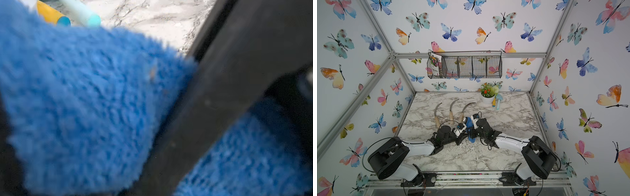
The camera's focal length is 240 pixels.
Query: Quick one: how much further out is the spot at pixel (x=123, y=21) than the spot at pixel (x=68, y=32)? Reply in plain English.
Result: Looks like 0.380 m.
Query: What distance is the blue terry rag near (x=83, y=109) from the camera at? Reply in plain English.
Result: Maybe 0.047 m.
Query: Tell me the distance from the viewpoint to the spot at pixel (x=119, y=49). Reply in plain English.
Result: 0.054 m from the camera.
